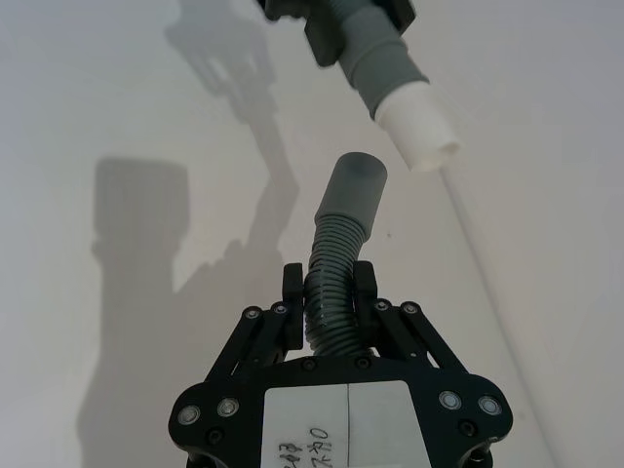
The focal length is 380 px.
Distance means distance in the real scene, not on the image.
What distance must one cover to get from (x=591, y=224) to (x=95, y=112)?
51.0cm

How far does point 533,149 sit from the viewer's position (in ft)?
1.56

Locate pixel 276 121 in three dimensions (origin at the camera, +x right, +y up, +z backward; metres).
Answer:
(-0.035, 0.104, -0.354)

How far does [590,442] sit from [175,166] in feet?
1.84

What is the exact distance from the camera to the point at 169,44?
1.038ft

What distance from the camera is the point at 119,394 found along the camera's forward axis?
226mm

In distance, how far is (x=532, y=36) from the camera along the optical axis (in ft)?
1.52

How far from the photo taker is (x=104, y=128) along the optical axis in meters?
0.27

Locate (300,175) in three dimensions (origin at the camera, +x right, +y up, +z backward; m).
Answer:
(-0.012, 0.053, -0.352)

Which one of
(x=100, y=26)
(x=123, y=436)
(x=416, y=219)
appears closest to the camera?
(x=123, y=436)

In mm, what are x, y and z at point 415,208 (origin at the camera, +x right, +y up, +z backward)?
(115, 29, -433)

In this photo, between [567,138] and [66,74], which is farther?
[567,138]

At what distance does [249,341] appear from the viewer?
0.460ft

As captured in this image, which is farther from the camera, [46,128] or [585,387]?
[585,387]

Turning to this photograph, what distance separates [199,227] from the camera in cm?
28.5

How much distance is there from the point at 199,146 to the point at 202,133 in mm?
13

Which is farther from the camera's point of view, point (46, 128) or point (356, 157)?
point (46, 128)

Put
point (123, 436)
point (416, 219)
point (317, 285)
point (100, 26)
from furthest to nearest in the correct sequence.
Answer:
point (416, 219), point (100, 26), point (123, 436), point (317, 285)

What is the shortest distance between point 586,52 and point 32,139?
53.6cm

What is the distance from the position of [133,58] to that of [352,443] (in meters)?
0.32

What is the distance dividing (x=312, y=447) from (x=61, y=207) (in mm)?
229

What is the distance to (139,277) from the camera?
25.3cm

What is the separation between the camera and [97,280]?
9.38 inches
